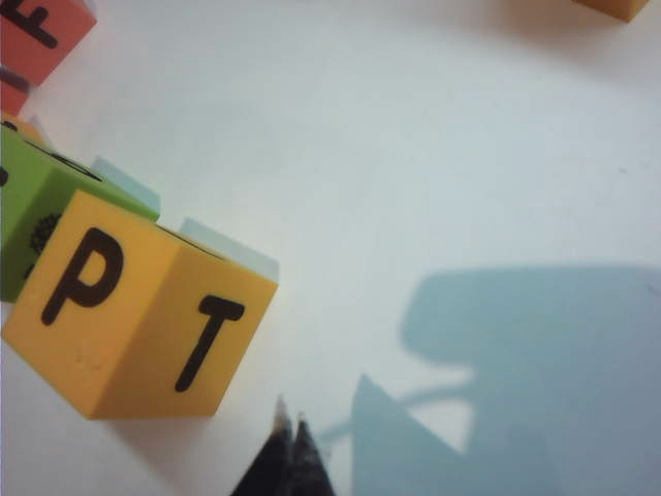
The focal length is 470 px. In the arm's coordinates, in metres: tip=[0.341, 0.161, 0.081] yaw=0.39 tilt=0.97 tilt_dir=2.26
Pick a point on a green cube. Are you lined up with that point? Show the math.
Green cube: pixel (30, 202)
Going straight down, the gripper lands at: (374, 428)
Error right in the picture ≈ -0.103 m
Error up in the picture ≈ 0.068 m
Picture right, in the arm's axes = (cos(yaw), sin(yaw)) = (cos(0.39), sin(0.39)) = (0.925, 0.380)
Picture up, in the arm's axes = (-sin(yaw), cos(yaw)) = (-0.380, 0.925)
Move = error right × picture right + error up × picture up = -0.103 × (0.925, 0.380) + 0.068 × (-0.380, 0.925) = (-0.121, 0.024) m
New position = tip + move = (0.341, 0.161) + (-0.121, 0.024) = (0.220, 0.185) m
Length of the move = √((-0.121)² + 0.024²) = 0.123 m
Lined up (within 0.02 m)? 0.123 ≥ 0.02, so no
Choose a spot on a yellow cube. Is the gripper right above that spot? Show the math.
Yellow cube: pixel (134, 309)
Going straight down, the gripper lands at: (374, 428)
Error right in the picture ≈ -0.048 m
Error up in the picture ≈ 0.028 m
Picture right, in the arm's axes = (cos(yaw), sin(yaw)) = (cos(0.39), sin(0.39)) = (0.925, 0.380)
Picture up, in the arm's axes = (-sin(yaw), cos(yaw)) = (-0.380, 0.925)
Move = error right × picture right + error up × picture up = -0.048 × (0.925, 0.380) + 0.028 × (-0.380, 0.925) = (-0.055, 0.008) m
New position = tip + move = (0.341, 0.161) + (-0.055, 0.008) = (0.286, 0.169) m
Length of the move = √((-0.055)² + 0.008²) = 0.056 m
Lined up (within 0.02 m)? 0.056 ≥ 0.02, so no
